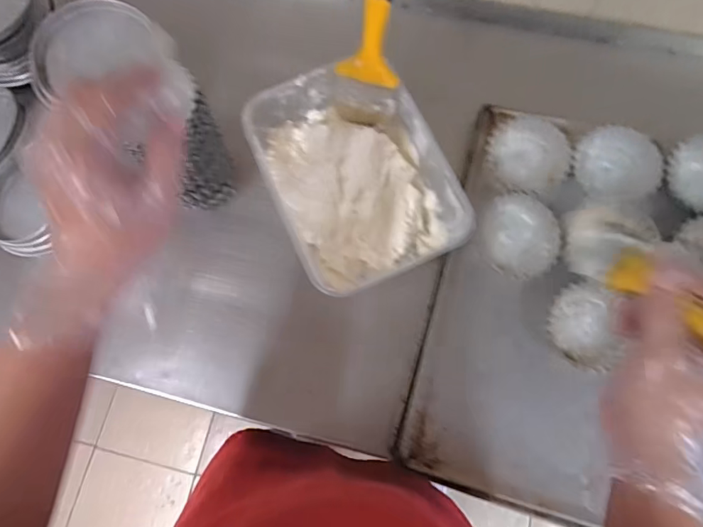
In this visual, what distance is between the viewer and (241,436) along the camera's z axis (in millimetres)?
724

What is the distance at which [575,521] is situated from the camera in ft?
1.53

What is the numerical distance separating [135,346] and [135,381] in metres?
0.04

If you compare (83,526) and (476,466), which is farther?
(83,526)

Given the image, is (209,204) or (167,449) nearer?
(209,204)

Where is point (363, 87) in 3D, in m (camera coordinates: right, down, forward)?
(0.014, -0.210, 0.563)

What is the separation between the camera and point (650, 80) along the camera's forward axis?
0.71 meters

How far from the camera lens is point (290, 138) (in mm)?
601

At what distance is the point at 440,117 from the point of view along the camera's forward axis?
0.81 meters

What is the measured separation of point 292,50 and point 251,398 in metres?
0.56

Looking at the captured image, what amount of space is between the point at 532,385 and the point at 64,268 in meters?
0.46

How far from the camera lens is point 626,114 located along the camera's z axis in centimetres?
73.9

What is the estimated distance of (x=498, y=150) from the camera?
607mm

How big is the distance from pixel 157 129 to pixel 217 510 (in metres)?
0.37

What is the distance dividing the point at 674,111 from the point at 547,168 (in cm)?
29.3

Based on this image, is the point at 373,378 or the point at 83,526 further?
the point at 83,526

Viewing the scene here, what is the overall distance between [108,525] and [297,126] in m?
1.29

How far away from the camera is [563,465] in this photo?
0.49 meters

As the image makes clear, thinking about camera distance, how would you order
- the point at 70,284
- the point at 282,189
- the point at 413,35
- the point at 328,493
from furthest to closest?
the point at 413,35, the point at 282,189, the point at 328,493, the point at 70,284

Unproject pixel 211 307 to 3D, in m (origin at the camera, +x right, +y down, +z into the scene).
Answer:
(-0.173, 0.055, 0.585)

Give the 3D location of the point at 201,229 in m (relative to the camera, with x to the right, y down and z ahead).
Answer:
(-0.185, -0.041, 0.583)

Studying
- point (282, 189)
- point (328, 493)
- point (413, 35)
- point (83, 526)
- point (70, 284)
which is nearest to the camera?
point (70, 284)

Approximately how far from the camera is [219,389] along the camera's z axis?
0.57 meters
